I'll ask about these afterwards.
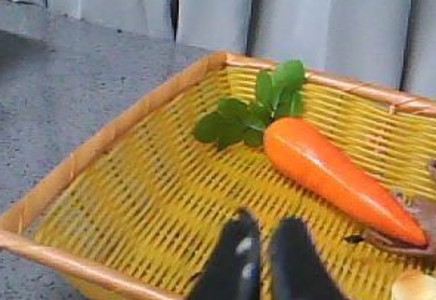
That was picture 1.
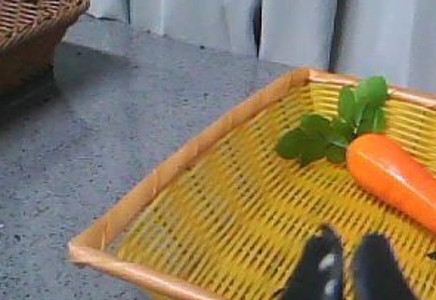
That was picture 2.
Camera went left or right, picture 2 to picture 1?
right
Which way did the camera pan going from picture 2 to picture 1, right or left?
right
